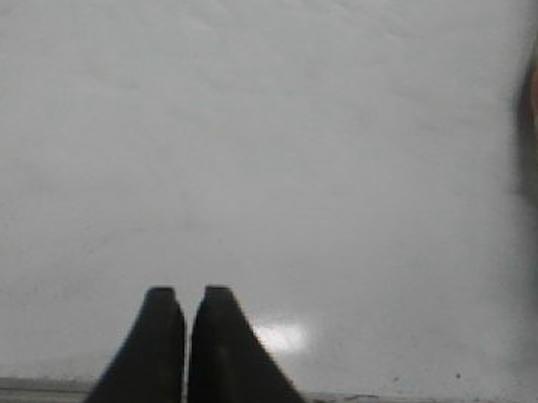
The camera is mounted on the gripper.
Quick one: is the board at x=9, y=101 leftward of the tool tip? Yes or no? yes
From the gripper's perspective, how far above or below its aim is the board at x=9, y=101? A correction of 0.007 m up.
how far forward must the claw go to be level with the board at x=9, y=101 Something like 0.099 m.
